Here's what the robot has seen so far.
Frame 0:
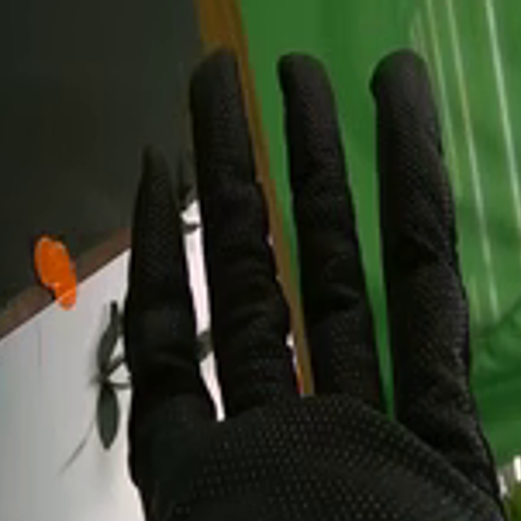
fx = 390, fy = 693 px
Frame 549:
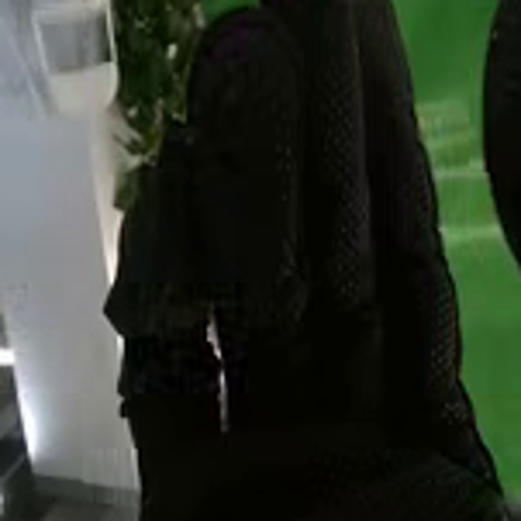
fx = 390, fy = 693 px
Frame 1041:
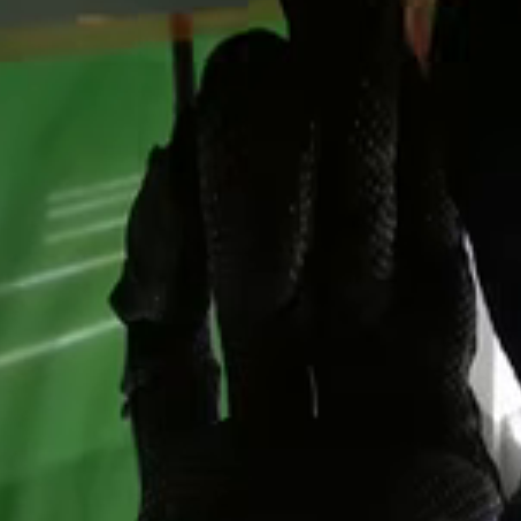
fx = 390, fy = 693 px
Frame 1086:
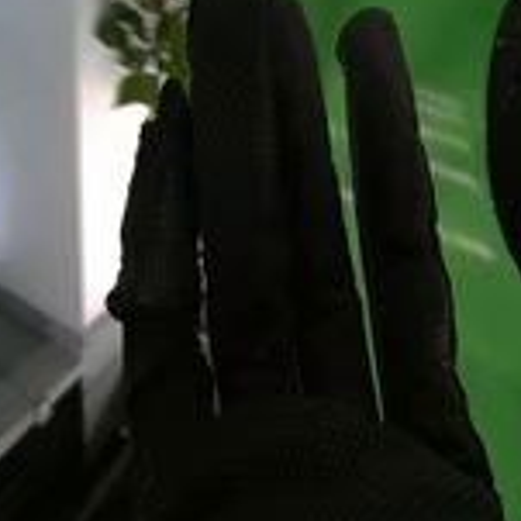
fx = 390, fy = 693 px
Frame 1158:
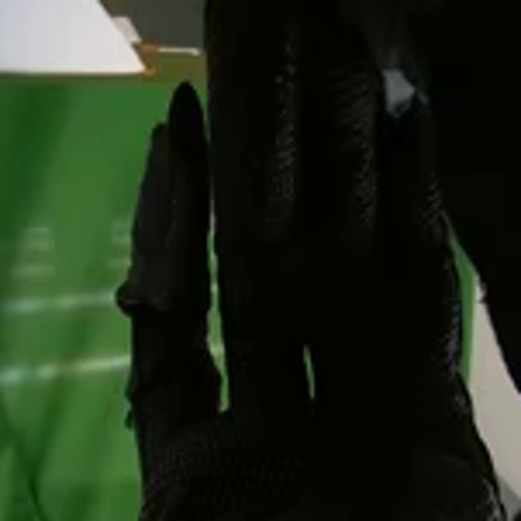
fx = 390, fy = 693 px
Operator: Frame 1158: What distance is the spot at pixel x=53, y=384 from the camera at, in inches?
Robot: Approximately 47 in.
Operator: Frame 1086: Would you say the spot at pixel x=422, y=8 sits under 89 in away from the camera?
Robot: yes
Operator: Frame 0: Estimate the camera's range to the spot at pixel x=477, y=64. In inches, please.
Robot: It's roughly 44 in from the lens.
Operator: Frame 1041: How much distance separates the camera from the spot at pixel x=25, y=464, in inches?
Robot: About 48 in from the camera.
